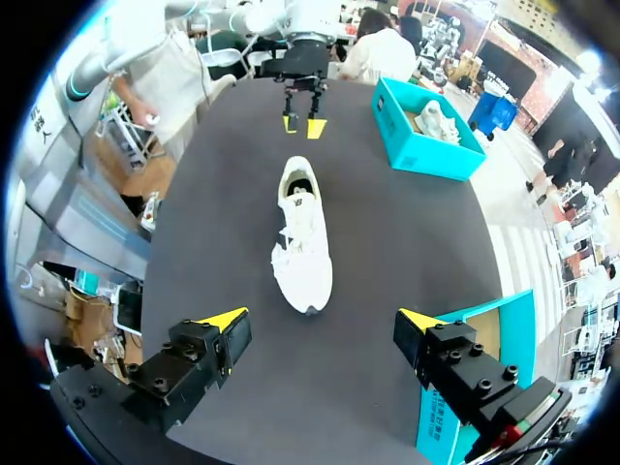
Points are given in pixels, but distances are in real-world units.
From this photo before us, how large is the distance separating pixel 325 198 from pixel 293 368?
0.378 metres

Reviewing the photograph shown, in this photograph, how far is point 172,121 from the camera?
608 millimetres

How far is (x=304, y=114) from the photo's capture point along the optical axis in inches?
23.63

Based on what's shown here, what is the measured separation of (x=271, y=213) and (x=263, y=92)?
1.947 ft

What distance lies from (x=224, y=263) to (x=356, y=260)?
282mm

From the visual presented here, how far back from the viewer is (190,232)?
16.10 inches

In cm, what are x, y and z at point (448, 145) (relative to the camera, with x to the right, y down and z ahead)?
(33.1, -24.6, 42.9)

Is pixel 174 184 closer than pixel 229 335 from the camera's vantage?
No

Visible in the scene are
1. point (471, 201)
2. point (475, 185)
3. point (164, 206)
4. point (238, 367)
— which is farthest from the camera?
point (475, 185)

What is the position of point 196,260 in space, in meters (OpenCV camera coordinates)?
(-0.281, 0.048, 0.386)

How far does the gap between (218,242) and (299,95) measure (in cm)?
63.6

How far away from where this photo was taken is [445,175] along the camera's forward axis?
55.0cm

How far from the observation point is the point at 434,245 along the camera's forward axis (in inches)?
18.07

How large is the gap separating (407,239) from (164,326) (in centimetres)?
60.1

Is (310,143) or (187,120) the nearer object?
(310,143)

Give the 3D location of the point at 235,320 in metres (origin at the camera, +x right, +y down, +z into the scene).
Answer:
(-0.043, 0.040, 0.088)

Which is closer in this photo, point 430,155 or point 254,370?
point 254,370

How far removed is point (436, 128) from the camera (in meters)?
0.544

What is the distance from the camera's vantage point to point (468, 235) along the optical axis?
1.592 feet

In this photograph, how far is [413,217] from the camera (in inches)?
18.99

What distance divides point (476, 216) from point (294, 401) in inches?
27.70

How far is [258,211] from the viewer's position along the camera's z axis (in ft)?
1.460

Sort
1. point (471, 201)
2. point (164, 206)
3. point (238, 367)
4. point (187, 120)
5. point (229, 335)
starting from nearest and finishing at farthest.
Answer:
1. point (229, 335)
2. point (238, 367)
3. point (164, 206)
4. point (471, 201)
5. point (187, 120)
